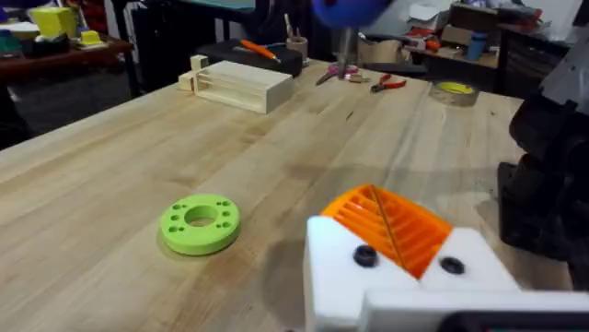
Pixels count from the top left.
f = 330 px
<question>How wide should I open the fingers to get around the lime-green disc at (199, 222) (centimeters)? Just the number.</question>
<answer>8.6</answer>
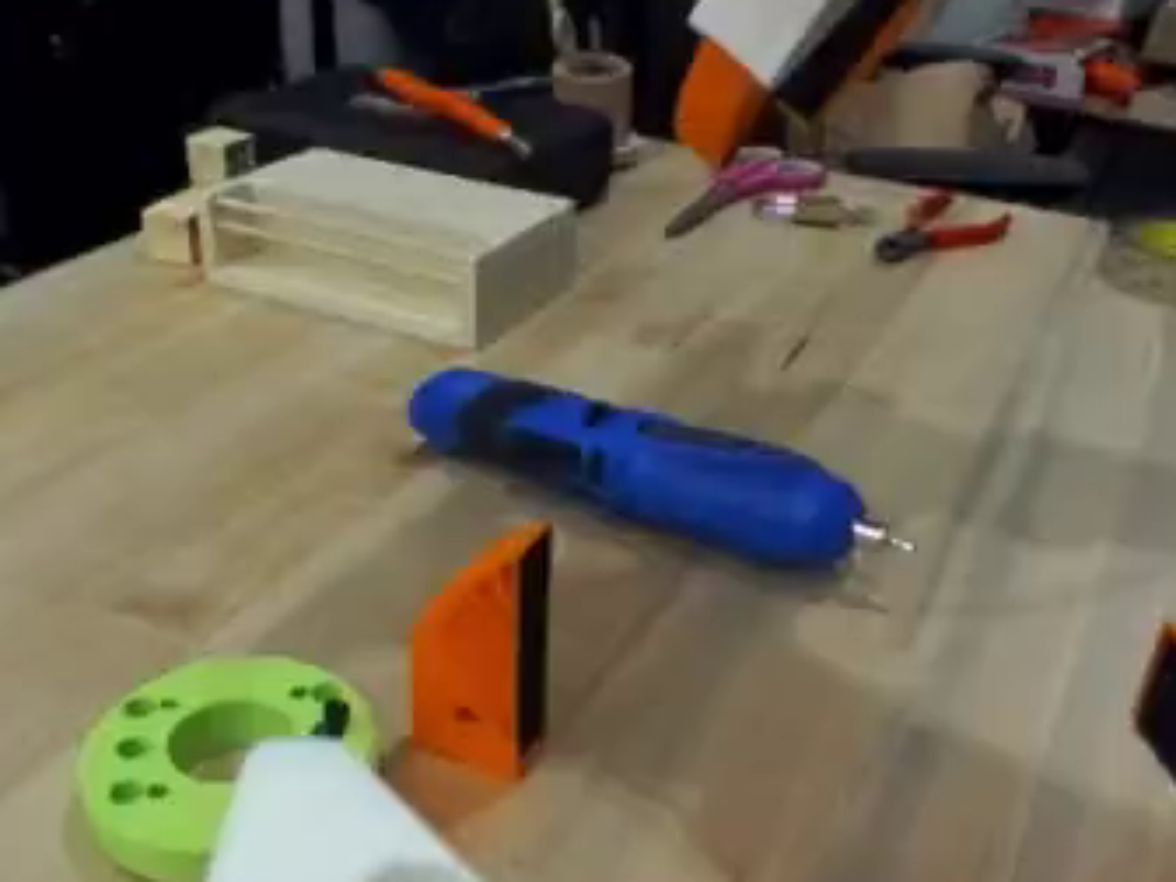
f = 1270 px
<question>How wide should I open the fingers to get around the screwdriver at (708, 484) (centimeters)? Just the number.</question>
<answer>4.3</answer>
